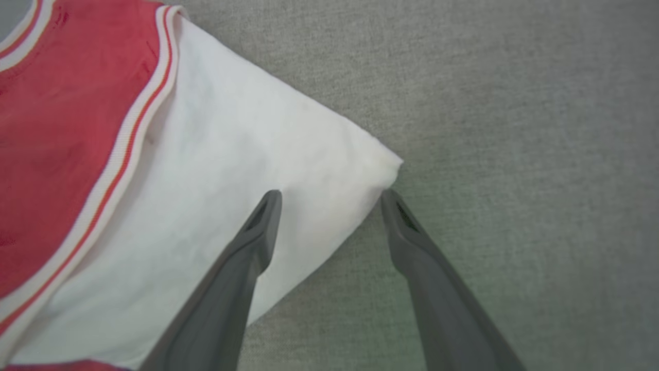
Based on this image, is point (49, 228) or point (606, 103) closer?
point (606, 103)

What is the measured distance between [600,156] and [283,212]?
0.136 metres

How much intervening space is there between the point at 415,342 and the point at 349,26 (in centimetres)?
14.6

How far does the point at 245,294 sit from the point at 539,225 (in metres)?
0.113

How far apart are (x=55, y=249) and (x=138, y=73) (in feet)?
0.335

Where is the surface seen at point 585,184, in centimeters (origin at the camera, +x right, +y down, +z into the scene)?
(10.5, 0.1, 9.8)

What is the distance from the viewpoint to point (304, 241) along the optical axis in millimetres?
112

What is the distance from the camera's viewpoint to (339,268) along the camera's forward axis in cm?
10.8

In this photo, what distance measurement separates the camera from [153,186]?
0.395ft

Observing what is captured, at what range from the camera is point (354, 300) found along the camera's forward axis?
0.106 m

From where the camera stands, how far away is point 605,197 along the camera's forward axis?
9.7cm

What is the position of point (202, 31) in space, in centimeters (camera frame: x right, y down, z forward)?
(-6.3, -7.6, 12.3)

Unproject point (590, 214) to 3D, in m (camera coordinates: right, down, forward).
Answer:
(0.106, 0.013, 0.097)

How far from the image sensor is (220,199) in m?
0.116

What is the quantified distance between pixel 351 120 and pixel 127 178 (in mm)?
110

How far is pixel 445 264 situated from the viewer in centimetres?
7.1

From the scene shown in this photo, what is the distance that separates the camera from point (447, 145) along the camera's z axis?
4.23 inches

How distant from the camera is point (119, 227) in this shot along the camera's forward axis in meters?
0.121

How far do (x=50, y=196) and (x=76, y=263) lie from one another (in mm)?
41
